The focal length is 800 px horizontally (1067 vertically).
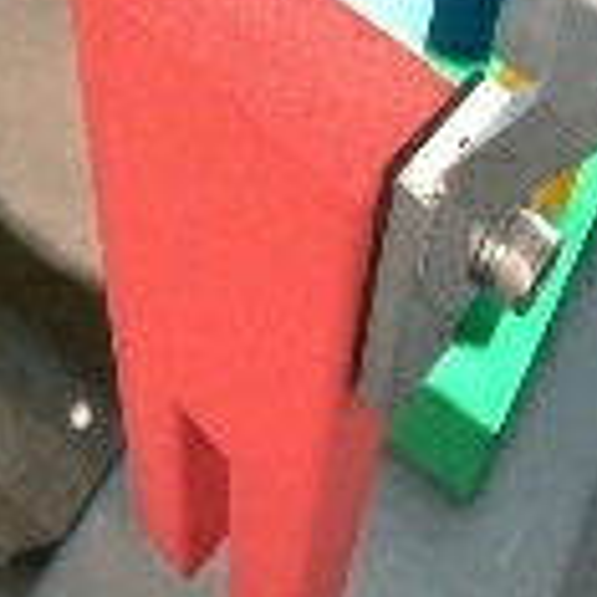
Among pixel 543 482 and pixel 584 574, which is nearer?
pixel 584 574

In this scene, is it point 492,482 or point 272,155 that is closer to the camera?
point 272,155

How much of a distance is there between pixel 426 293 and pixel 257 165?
0.027 m

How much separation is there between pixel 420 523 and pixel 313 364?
0.945 ft

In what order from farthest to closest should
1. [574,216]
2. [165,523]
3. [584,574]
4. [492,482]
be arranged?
[574,216] → [492,482] → [584,574] → [165,523]

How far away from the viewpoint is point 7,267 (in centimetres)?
41.3

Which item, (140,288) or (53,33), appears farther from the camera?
(53,33)

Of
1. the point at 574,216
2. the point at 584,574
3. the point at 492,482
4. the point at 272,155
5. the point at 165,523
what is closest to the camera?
the point at 272,155

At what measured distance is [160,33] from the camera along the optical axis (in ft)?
0.388

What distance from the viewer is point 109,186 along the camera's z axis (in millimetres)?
150

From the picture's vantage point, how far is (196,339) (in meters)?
0.154

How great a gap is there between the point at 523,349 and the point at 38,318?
0.250m

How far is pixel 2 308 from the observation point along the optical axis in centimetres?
42.9

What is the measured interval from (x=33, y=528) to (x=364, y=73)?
297mm

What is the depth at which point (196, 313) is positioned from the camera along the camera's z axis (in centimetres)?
14.9

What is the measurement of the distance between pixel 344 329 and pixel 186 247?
34 millimetres

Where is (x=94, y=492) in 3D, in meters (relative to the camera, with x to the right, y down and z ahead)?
(-0.102, 0.073, 0.386)

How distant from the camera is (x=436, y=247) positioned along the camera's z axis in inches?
4.26

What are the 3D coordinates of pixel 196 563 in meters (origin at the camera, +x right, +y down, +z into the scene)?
(-0.032, 0.062, 0.242)

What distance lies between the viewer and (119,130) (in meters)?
0.138

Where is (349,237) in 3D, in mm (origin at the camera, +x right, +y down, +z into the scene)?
(7, -6, 108)

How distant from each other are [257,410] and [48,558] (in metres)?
0.256

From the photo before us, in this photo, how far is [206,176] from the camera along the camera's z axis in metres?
0.126
